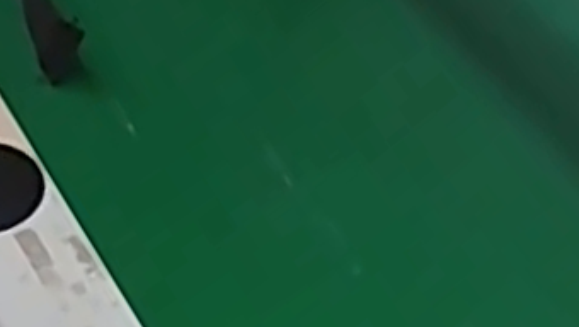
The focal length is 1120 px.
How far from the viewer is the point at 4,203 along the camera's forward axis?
0.380m

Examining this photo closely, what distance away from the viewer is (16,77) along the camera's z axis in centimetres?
56.5

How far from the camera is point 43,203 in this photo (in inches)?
14.94

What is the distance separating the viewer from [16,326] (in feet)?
1.147

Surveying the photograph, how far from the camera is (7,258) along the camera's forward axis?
1.202ft

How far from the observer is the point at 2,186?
15.10 inches
